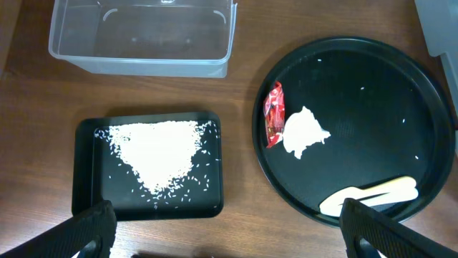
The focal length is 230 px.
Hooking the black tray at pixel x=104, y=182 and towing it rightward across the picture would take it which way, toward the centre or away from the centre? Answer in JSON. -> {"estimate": "toward the centre"}
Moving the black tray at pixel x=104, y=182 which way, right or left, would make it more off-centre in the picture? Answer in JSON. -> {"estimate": "left"}
